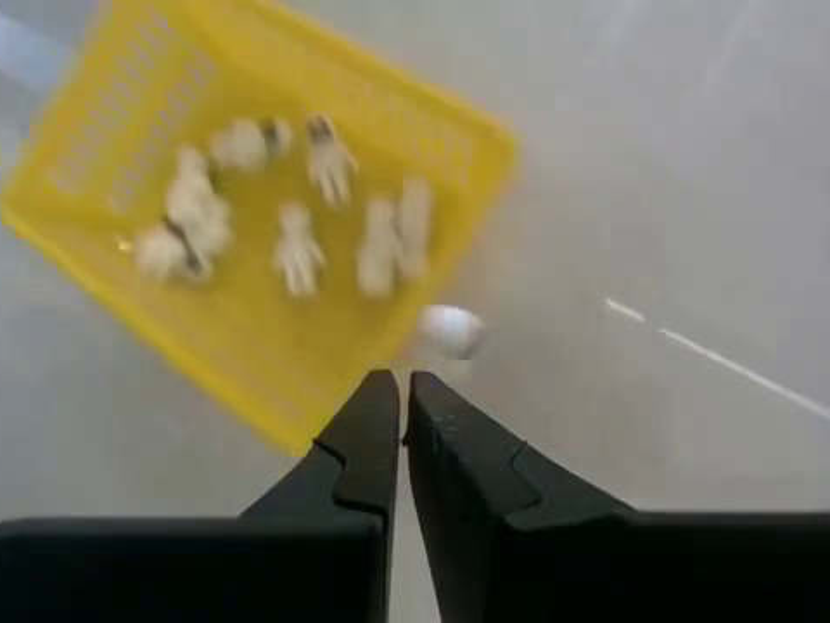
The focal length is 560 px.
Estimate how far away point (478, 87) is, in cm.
21.6
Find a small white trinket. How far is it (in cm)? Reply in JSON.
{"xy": [298, 258], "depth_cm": 21.4}
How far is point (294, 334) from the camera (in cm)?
22.0
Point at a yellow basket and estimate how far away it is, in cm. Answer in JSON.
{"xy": [191, 63], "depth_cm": 22.3}
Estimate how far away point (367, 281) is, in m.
0.205
